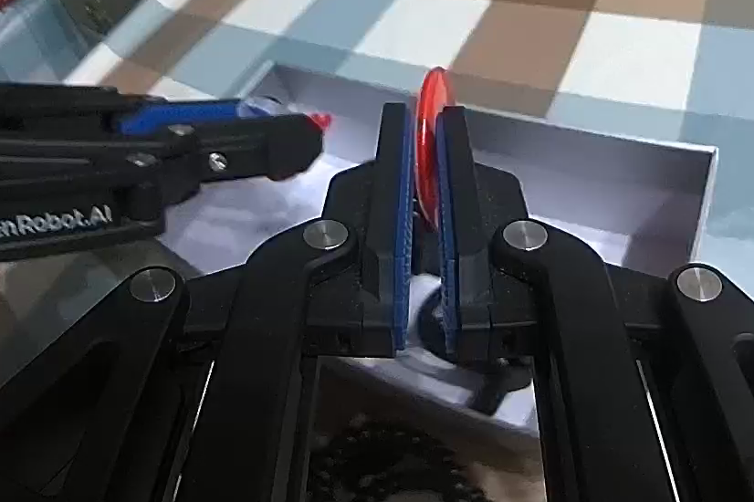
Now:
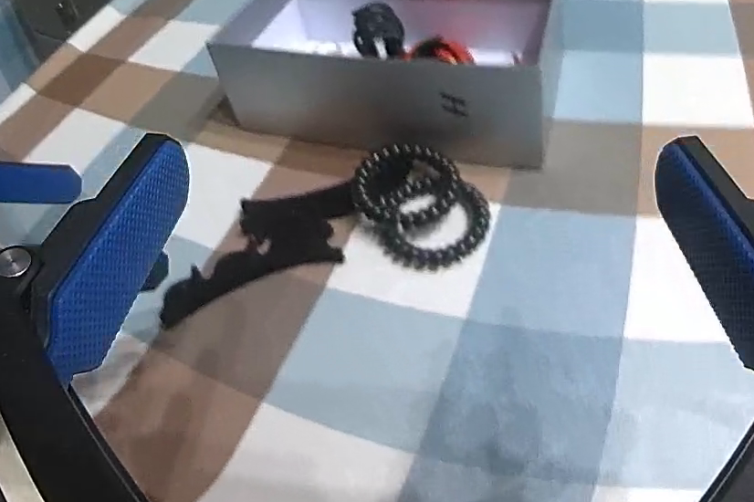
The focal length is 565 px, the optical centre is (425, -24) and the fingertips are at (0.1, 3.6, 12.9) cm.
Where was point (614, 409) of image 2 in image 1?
out of view
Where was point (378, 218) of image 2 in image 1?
out of view
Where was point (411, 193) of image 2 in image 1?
[397, 488]
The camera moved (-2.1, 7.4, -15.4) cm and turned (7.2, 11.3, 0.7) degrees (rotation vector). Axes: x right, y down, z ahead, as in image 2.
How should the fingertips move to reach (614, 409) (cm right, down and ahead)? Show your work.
Same point in image 1: out of view, so can't triangulate
Estimated depth: about 14.7 cm
Right of the camera: about 6.7 cm
Down from the camera: about 15.3 cm
From the fingertips = (right, down, depth) - fingertips = (6.7, 15.3, 14.7) - (0.1, 3.6, 12.9) = (6.6, 11.7, 1.8) cm
Is that point where the fingertips would close? no
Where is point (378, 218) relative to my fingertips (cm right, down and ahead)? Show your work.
Same point in image 1: out of view, so can't triangulate
Estimated depth: about 23.3 cm
Right of the camera: about -2.1 cm
Down from the camera: about 10.7 cm
From the fingertips = (right, down, depth) - fingertips = (-2.1, 10.7, 23.3) - (0.1, 3.6, 12.9) = (-2.2, 7.1, 10.4) cm
Is that point where the fingertips would close? no
